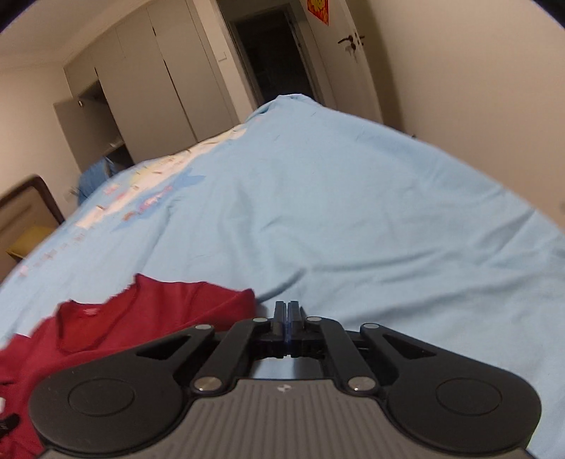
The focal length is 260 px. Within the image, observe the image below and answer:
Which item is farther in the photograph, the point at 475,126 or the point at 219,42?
the point at 219,42

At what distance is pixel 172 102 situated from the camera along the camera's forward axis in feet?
7.289

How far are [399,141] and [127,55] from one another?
121.47 inches

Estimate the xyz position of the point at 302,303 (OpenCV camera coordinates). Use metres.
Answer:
(0.011, 0.037, 0.164)

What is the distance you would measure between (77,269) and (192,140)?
93.79 inches

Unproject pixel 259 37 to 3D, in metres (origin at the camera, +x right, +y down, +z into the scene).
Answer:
(-0.388, -3.109, 2.990)

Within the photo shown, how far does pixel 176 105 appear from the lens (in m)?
2.248

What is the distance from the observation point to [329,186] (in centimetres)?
28.4

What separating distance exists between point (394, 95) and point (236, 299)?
7.634ft

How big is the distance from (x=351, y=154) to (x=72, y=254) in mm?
768

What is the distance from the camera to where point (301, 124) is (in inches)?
21.36

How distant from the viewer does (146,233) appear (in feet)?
1.321

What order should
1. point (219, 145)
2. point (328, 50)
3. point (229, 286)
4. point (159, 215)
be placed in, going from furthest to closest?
point (328, 50), point (219, 145), point (159, 215), point (229, 286)

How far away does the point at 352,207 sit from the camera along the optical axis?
0.235m

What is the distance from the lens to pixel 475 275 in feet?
0.427

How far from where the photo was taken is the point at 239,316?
0.150 m

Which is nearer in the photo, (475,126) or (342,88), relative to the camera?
(475,126)

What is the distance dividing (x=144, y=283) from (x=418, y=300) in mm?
261

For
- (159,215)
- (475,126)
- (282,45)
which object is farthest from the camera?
(282,45)

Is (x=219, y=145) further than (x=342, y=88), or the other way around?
(x=342, y=88)

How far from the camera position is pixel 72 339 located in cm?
22.7

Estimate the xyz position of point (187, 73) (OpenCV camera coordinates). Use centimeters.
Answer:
(-98.6, -173.2, 207.5)

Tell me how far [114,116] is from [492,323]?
3.304 metres
